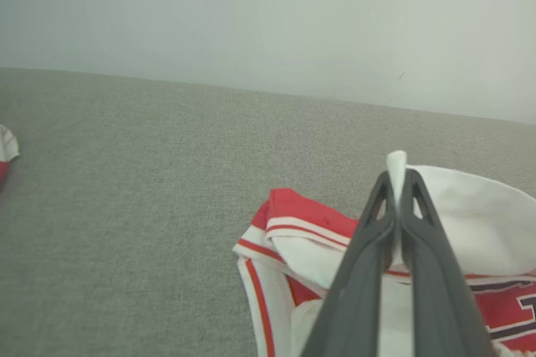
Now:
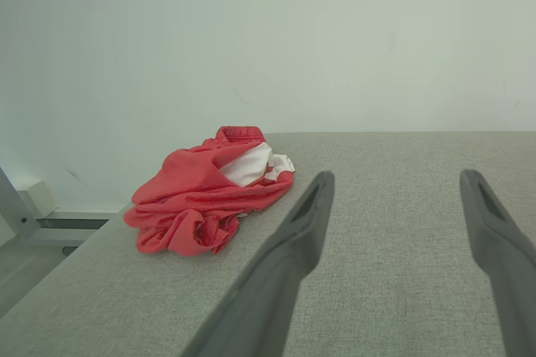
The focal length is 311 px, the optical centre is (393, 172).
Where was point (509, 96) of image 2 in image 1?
[395, 62]
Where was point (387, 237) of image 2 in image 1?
[160, 309]
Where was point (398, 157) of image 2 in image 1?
[224, 139]
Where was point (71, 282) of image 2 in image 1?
out of view
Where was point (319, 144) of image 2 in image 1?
[93, 102]
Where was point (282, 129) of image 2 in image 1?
[62, 60]
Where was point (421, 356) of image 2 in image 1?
out of view
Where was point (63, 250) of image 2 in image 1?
out of view
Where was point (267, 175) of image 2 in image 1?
out of view
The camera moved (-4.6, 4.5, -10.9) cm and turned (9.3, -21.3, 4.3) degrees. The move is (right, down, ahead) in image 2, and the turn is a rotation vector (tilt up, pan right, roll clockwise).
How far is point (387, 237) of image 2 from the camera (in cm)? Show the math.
Match in image 1: (160, 309)
Lens distortion: too large to triangulate
Depth ≈ 28.0 cm
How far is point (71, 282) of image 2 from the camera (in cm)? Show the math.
Match in image 1: out of view, so can't triangulate
Depth ≈ 25.5 cm
